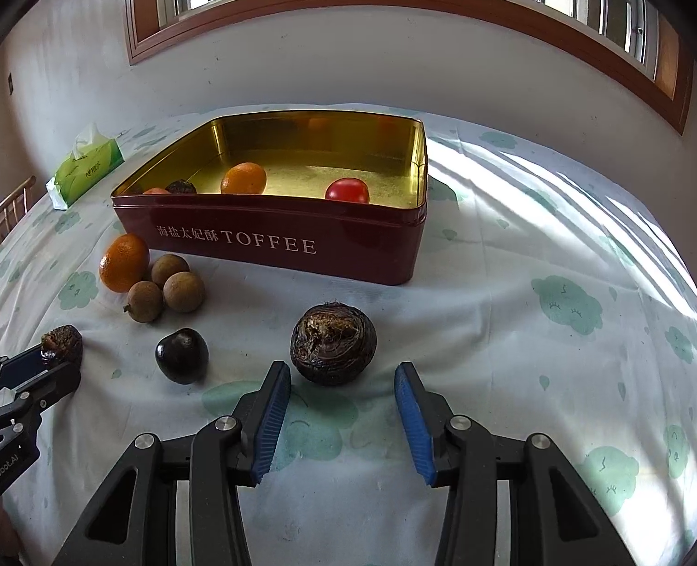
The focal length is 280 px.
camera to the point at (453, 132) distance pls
35.9 cm.
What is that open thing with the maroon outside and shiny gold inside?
It is a rectangular tin labelled TOFFEE.
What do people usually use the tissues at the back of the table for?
They are used for wiping hands, faces or small spills.
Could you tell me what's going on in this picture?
Two black grippers reach over a table with a cloud-patterned cloth, where several round fruits and a dark brown bulb-like item sit near an open toffee tin.
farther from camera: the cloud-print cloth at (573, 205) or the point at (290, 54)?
The point at (290, 54).
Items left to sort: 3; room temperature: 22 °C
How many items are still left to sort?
There are 3 items left to sort.
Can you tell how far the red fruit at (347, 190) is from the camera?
18.7 cm.
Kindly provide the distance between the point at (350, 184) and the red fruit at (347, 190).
0.5 cm.
